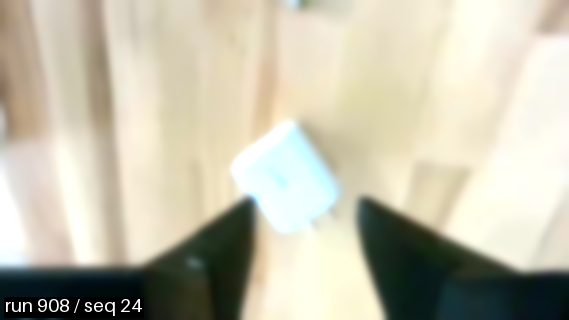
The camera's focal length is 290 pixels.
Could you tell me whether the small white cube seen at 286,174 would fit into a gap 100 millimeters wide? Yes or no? Yes
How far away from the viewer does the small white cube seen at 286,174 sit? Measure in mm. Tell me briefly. Somewhere near 146 millimeters.
